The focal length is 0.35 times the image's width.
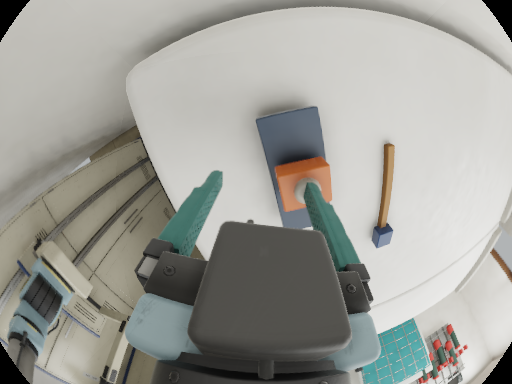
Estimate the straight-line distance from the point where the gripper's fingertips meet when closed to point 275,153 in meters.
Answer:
0.047

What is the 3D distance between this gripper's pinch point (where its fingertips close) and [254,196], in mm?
94

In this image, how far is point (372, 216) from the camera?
0.904 feet

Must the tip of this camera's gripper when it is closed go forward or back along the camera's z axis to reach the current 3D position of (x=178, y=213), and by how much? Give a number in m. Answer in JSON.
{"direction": "back", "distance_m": 0.068}

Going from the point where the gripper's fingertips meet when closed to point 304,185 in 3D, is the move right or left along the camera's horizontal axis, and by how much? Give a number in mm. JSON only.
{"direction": "right", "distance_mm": 39}

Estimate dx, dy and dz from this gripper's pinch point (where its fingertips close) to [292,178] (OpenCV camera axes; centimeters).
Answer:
(2.8, -0.6, 0.3)

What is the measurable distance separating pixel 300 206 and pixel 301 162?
0.155 feet

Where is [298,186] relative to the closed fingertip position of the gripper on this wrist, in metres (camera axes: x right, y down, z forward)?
(0.033, 0.002, 0.000)

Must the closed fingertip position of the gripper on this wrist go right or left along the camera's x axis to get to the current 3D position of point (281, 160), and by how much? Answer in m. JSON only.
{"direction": "right", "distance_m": 0.021}

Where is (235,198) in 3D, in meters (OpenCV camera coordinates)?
(-0.030, 0.010, 0.263)

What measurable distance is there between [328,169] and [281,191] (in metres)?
0.053

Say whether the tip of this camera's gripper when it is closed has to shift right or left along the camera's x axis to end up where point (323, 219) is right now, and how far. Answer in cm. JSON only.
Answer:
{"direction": "right", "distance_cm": 3.7}

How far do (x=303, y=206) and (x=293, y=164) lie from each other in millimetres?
46

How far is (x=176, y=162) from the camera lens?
237mm

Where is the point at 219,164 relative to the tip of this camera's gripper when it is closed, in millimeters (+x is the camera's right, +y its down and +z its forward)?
(-58, -30, 70)

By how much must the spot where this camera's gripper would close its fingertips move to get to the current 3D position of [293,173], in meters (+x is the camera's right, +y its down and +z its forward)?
(0.028, -0.010, 0.001)

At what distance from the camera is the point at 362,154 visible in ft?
0.734

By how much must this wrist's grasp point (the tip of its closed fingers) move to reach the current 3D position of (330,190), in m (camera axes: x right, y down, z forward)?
(0.071, 0.006, 0.009)

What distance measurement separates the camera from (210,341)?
0.071 ft

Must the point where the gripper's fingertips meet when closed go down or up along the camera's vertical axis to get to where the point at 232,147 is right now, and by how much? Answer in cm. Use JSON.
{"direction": "up", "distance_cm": 5.1}
